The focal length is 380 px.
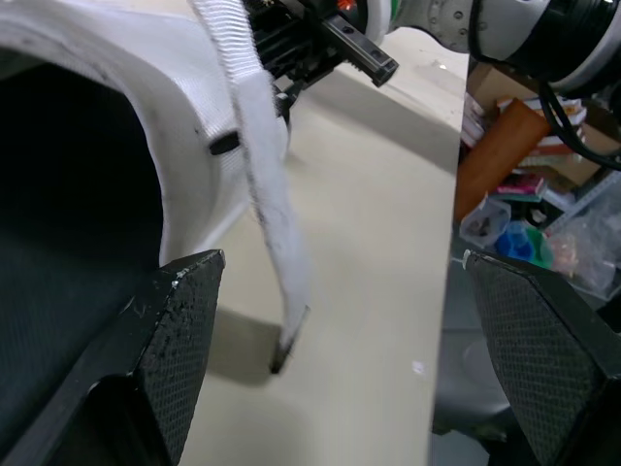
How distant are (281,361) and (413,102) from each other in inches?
9.77

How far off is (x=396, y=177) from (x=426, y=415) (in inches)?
5.34

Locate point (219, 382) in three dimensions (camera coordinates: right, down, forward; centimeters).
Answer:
(-2.9, 4.7, 12.0)

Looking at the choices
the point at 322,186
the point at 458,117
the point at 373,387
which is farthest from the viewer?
the point at 458,117

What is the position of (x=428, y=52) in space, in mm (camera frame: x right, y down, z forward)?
(120, -184, 387)

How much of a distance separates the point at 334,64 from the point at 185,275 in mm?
178

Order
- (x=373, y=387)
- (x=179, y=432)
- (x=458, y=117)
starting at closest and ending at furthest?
(x=179, y=432)
(x=373, y=387)
(x=458, y=117)

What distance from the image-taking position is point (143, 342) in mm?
60

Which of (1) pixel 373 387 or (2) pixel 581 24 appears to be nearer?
(1) pixel 373 387

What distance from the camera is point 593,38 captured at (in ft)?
0.71

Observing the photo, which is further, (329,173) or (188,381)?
(329,173)

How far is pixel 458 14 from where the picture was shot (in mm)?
230

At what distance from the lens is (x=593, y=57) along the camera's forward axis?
22.3cm

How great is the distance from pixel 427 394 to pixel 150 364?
0.12m

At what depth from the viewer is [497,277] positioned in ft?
0.29

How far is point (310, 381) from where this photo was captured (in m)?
0.13

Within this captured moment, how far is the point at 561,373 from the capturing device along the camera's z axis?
0.06m

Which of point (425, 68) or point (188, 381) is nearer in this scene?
point (188, 381)

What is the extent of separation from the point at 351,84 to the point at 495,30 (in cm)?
9.7

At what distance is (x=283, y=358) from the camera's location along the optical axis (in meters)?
0.13

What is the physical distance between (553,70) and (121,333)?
27.9cm

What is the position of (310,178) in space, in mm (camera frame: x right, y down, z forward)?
(0, -28, 198)

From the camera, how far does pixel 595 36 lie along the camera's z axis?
21.7 centimetres
